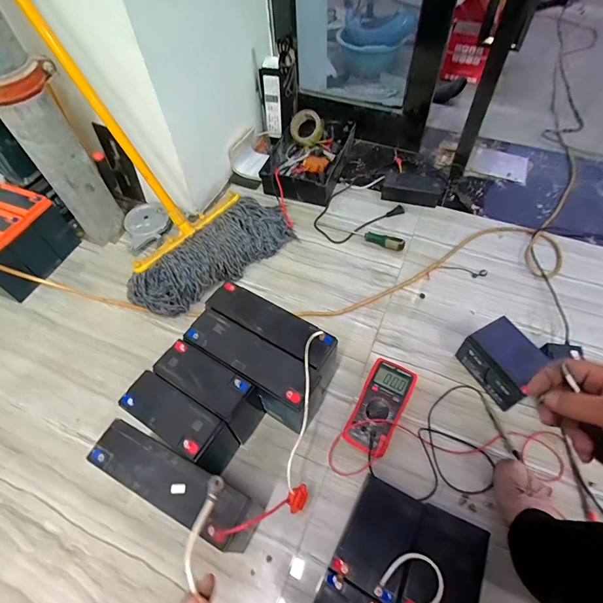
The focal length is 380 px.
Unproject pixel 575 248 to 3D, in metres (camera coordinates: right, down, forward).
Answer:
(0.703, -0.135, 0.971)

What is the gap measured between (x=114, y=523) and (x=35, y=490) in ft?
0.587

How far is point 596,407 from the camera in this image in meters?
0.322

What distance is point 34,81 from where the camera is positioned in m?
0.768

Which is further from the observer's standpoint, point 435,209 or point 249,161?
point 249,161

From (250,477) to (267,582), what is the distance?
167 mm

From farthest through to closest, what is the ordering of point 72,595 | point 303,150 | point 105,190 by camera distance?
point 303,150, point 105,190, point 72,595

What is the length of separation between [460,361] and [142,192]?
3.242 feet

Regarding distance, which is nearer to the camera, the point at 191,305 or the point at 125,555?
the point at 125,555

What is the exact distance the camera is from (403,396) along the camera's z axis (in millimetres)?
744

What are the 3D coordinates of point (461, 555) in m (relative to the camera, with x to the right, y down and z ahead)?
(0.236, 0.375, 0.560)

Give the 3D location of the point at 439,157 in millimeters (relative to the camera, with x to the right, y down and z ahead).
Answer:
(444, -463, 1222)

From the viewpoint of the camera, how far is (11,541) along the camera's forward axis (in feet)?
2.229

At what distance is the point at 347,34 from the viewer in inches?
72.17

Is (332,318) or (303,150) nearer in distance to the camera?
(332,318)

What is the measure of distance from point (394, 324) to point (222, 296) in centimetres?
40.6

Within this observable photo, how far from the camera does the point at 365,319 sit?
0.895m

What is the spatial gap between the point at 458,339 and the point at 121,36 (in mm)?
945

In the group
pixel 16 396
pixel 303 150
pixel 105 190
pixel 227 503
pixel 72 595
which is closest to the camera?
pixel 227 503

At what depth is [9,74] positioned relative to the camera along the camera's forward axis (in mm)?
741

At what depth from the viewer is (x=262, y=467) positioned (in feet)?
2.406

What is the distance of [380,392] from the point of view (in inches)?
29.66

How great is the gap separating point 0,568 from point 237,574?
413mm
